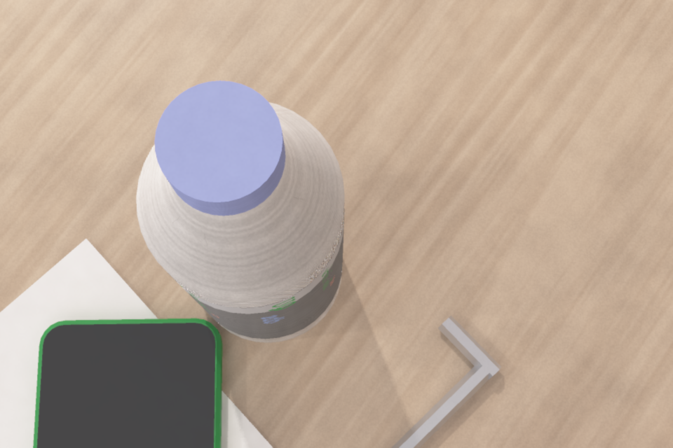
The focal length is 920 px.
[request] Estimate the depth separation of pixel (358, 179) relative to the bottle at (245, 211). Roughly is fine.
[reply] 16 cm
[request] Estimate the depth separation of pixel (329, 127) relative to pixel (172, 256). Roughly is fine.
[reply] 14 cm
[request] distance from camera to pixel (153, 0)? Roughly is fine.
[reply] 41 cm
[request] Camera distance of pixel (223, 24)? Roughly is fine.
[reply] 40 cm
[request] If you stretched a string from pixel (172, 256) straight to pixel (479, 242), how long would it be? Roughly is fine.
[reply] 16 cm
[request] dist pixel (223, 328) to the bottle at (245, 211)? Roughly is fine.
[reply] 16 cm
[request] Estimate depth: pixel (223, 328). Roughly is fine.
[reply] 37 cm
